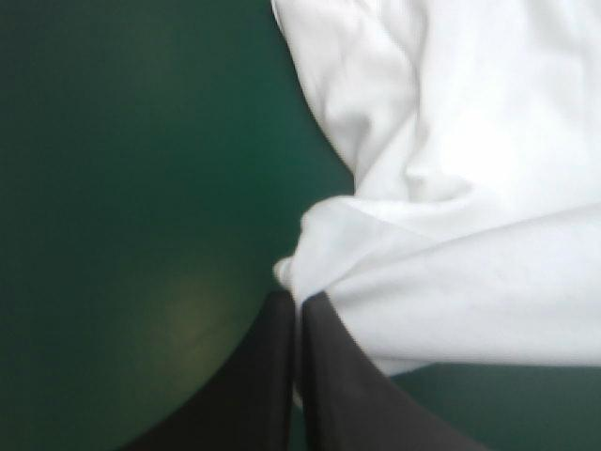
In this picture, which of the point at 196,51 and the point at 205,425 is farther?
the point at 196,51

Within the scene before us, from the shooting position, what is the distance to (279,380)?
78mm

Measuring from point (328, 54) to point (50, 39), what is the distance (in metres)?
0.161

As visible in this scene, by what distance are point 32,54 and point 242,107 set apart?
129 mm

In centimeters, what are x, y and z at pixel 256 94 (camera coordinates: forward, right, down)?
(24.1, -2.1, -5.6)

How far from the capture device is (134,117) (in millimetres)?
254

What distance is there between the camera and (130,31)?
0.256 metres

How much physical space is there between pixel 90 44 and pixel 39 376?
0.598 feet

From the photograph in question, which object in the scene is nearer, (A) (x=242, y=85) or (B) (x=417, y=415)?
(B) (x=417, y=415)

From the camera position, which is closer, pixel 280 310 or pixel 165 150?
pixel 280 310

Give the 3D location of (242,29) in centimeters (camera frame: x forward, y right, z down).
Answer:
(24.5, -2.8, -9.1)

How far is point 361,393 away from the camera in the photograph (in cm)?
7.3

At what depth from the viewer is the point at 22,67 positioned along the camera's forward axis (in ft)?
0.875

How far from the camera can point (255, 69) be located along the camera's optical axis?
0.794ft

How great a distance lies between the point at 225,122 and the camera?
24.3cm

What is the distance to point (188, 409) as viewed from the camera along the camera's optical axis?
0.068m

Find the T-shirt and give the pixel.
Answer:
(470,244)
